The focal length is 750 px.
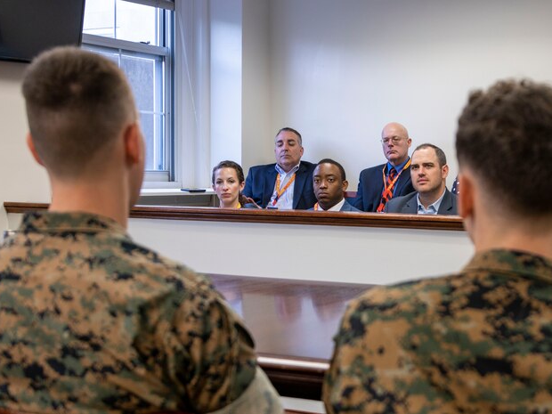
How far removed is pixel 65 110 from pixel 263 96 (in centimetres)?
652

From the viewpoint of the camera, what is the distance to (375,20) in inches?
282

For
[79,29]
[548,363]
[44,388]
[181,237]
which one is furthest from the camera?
[79,29]

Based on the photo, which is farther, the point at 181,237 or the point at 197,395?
the point at 181,237

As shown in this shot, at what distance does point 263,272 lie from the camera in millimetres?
3818

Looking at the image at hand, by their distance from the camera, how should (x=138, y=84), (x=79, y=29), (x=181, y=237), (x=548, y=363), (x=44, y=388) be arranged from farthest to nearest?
1. (x=138, y=84)
2. (x=79, y=29)
3. (x=181, y=237)
4. (x=44, y=388)
5. (x=548, y=363)

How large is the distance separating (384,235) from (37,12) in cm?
263

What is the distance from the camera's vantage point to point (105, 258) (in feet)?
3.75

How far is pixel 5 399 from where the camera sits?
1.16 metres

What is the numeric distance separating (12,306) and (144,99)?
6159 millimetres

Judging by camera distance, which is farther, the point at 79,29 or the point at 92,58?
the point at 79,29

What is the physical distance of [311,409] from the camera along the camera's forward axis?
353cm

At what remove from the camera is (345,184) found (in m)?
5.06

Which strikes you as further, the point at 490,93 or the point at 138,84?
the point at 138,84

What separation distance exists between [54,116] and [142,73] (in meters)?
6.08

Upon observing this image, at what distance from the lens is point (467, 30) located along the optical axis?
6.66 meters

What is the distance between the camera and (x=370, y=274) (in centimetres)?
358

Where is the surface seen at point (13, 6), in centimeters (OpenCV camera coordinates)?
(-157, -120, 450)

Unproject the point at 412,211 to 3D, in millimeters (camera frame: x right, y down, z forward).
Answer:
(863, 28, 4692)

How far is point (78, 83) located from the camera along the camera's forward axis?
119 centimetres

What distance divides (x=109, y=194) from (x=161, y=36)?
20.8 ft

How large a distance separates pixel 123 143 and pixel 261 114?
6390mm

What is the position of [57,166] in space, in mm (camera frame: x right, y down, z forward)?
(-360, -66, 1232)
